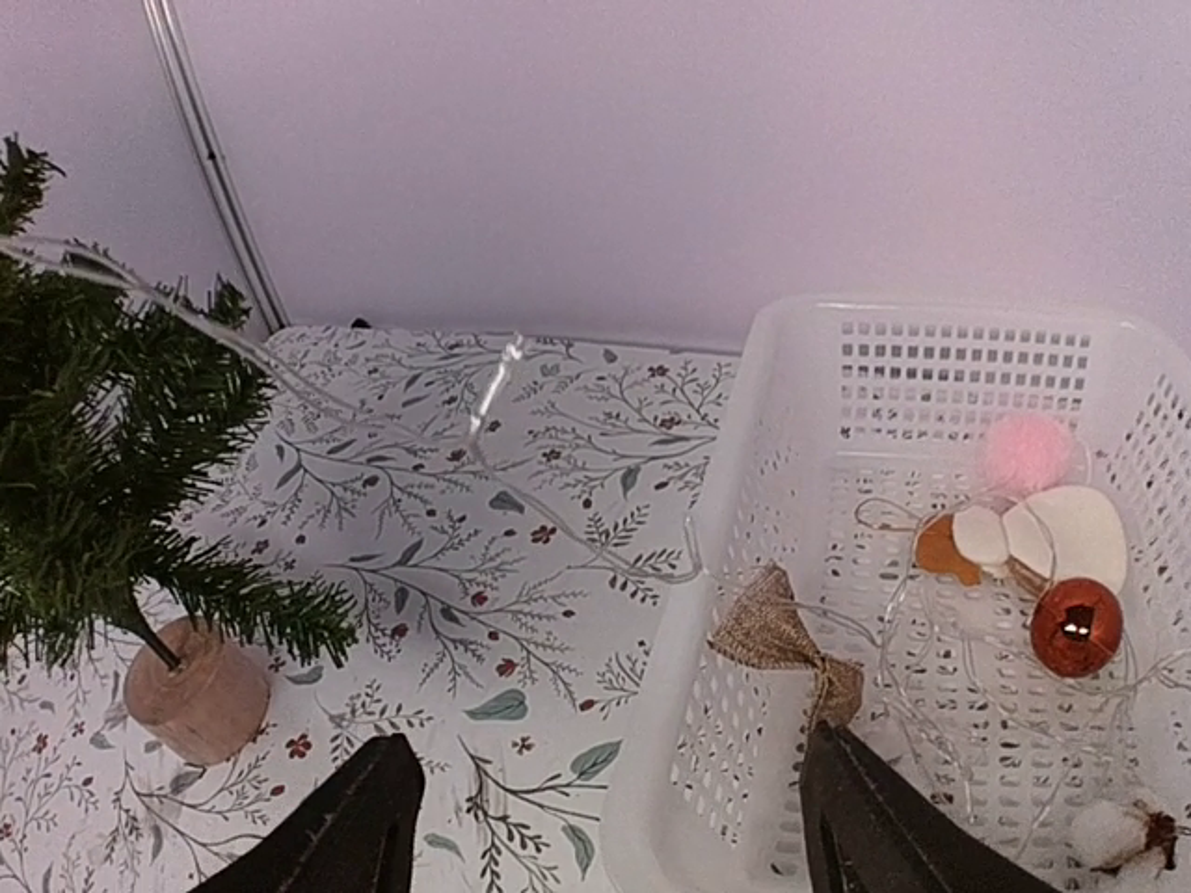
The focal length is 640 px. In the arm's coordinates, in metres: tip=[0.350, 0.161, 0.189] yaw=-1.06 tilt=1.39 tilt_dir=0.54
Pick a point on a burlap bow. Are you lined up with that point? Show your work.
Burlap bow: pixel (763, 633)
Where the gripper would land if lowered straight down: (661, 878)
Error right in the picture ≈ 0.042 m
Error up in the picture ≈ 0.093 m
Picture right, in the arm's axes = (cos(yaw), sin(yaw)) = (cos(-1.06), sin(-1.06)) = (0.489, -0.872)
Picture up, in the arm's axes = (-sin(yaw), cos(yaw)) = (0.872, 0.489)
Move = error right · picture right + error up · picture up = 0.042 · (0.489, -0.872) + 0.093 · (0.872, 0.489) = (0.102, 0.009) m
New position = tip + move = (0.350, 0.161) + (0.102, 0.009) = (0.452, 0.170) m
Distance to move = √(0.102² + 0.009²) = 0.102 m
Lined up (within 0.02 m)? 0.102 ≥ 0.02, so no
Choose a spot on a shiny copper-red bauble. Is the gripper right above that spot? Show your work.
Shiny copper-red bauble: pixel (1076, 624)
Where the gripper would land if lowered straight down: (661, 878)
Error right in the picture ≈ 0.190 m
Error up in the picture ≈ 0.084 m
Picture right, in the arm's axes = (cos(yaw), sin(yaw)) = (cos(-1.06), sin(-1.06)) = (0.489, -0.872)
Picture up, in the arm's axes = (-sin(yaw), cos(yaw)) = (0.872, 0.489)
Move = error right · picture right + error up · picture up = 0.190 · (0.489, -0.872) + 0.084 · (0.872, 0.489) = (0.166, -0.125) m
New position = tip + move = (0.350, 0.161) + (0.166, -0.125) = (0.516, 0.036) m
Distance to move = √(0.166² + (-0.125)²) = 0.208 m
Lined up (within 0.02 m)? 0.208 ≥ 0.02, so no
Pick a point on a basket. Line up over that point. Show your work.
Basket: pixel (862, 400)
Where the gripper would land if lowered straight down: (661, 878)
Error right in the picture ≈ 0.145 m
Error up in the picture ≈ 0.274 m
Picture right, in the arm's axes = (cos(yaw), sin(yaw)) = (cos(-1.06), sin(-1.06)) = (0.489, -0.872)
Picture up, in the arm's axes = (-sin(yaw), cos(yaw)) = (0.872, 0.489)
Move = error right · picture right + error up · picture up = 0.145 · (0.489, -0.872) + 0.274 · (0.872, 0.489) = (0.310, 0.008) m
New position = tip + move = (0.350, 0.161) + (0.310, 0.008) = (0.660, 0.169) m
Distance to move = √(0.310² + 0.008²) = 0.310 m
Lined up to begin with (within 0.02 m)? 0.310 ≥ 0.02, so no
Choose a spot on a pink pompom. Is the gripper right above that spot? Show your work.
Pink pompom: pixel (1028, 454)
Where the gripper would land if lowered straight down: (661, 878)
Error right in the picture ≈ 0.225 m
Error up in the picture ≈ 0.196 m
Picture right, in the arm's axes = (cos(yaw), sin(yaw)) = (cos(-1.06), sin(-1.06)) = (0.489, -0.872)
Picture up, in the arm's axes = (-sin(yaw), cos(yaw)) = (0.872, 0.489)
Move = error right · picture right + error up · picture up = 0.225 · (0.489, -0.872) + 0.196 · (0.872, 0.489) = (0.281, -0.100) m
New position = tip + move = (0.350, 0.161) + (0.281, -0.100) = (0.631, 0.061) m
Distance to move = √(0.281² + (-0.100)²) = 0.298 m
Lined up (within 0.02 m)? 0.298 ≥ 0.02, so no
